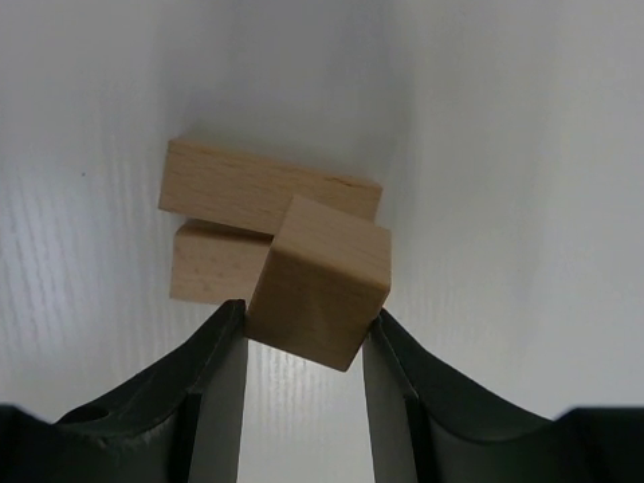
[request] camera to the point at <85, 54> distance pls
(in centimeters)
[reply] 17.8
[request] how much deeper in the frame is the point at <538, 345> than the point at <357, 203>
(in centimeters)
[reply] 3.1
[request] How far from the camera would you say the point at <197, 3> is in centimeters?
[reply] 17.7
[request] What's the camera depth reading for the point at <324, 412> in centimeters?
[reply] 21.9
[request] Compare the depth of the point at <309, 356> and the point at <130, 102>; which is closer to the camera?
[reply] point at <309, 356>
